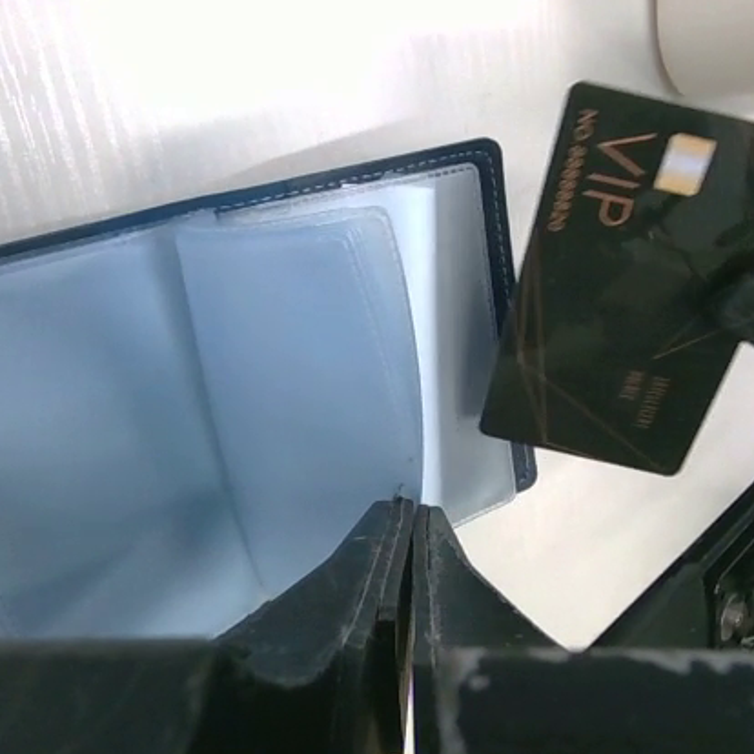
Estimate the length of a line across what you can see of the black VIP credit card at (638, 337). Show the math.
True span: about 8.2 cm
Opposite edges: (604, 460), (701, 111)
Apparent span = sqrt((701 - 604)^2 + (460 - 111)^2) = 362 px
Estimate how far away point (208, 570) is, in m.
0.165
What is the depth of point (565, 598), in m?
0.299
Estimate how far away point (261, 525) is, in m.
0.167
